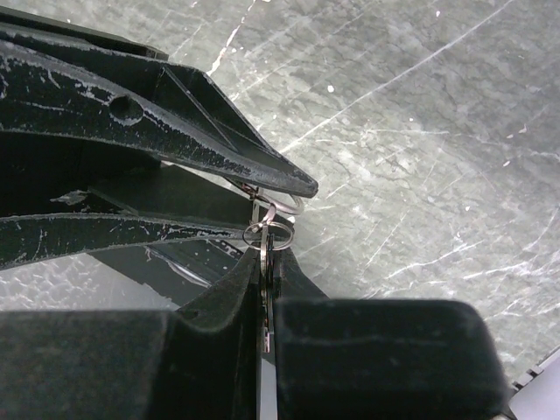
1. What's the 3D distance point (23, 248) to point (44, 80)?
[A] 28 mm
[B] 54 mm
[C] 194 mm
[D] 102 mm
[B] 54 mm
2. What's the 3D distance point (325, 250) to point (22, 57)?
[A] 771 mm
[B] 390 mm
[B] 390 mm
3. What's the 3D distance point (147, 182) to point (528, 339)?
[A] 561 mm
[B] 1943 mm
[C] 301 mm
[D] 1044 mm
[A] 561 mm
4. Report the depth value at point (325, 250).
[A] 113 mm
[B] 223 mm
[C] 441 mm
[C] 441 mm
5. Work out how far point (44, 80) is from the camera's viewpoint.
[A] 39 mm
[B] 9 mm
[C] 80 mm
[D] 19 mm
[C] 80 mm
